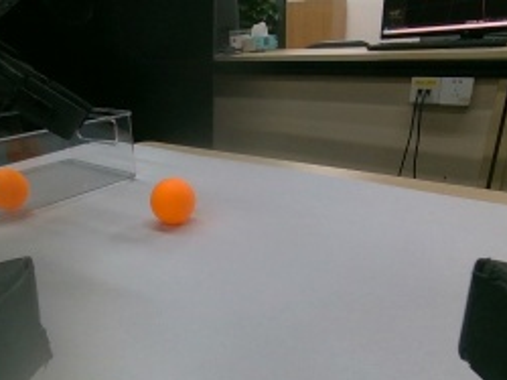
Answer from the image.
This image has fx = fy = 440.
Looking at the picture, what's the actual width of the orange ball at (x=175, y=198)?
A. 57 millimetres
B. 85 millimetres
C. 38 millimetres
C
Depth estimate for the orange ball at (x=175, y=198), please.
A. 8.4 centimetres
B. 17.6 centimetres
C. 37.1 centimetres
C
